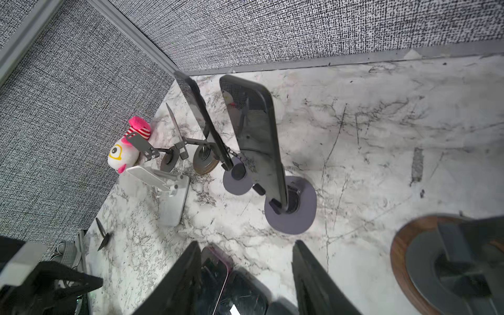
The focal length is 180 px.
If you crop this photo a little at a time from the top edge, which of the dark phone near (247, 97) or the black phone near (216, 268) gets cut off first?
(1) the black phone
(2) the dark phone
(2) the dark phone
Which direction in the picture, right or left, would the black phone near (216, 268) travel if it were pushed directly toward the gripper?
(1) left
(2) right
(2) right
